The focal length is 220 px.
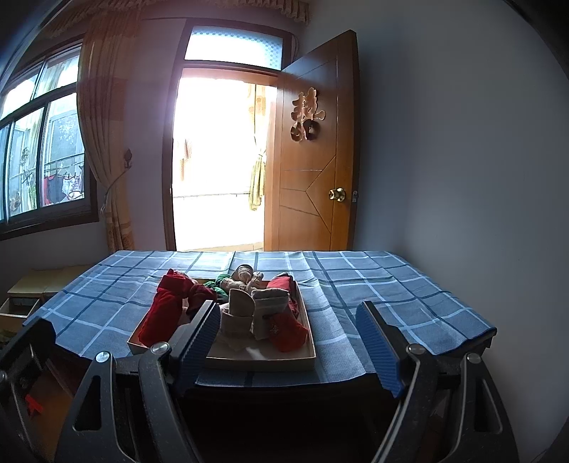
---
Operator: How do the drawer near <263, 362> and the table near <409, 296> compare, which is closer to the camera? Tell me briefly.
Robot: The drawer is closer to the camera.
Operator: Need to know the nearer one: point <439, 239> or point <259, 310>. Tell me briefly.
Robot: Point <259, 310>, I think.
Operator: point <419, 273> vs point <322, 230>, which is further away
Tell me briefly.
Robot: Point <322, 230>, it's more distant.
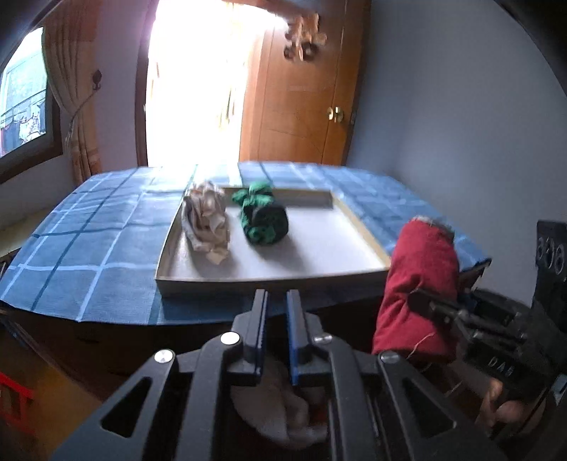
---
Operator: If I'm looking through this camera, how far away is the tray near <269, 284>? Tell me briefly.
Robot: Approximately 0.236 meters.
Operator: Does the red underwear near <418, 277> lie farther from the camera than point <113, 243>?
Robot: Nope
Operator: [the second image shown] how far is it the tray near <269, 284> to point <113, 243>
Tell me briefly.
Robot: Straight line: 0.260 meters.
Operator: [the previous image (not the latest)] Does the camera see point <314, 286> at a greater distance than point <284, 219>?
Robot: Nope
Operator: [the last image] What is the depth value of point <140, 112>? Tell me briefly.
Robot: 0.893 meters, roughly.
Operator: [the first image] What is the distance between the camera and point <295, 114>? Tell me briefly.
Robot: 1.172 meters.
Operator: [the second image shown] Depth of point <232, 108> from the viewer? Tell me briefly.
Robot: The depth is 2.477 meters.
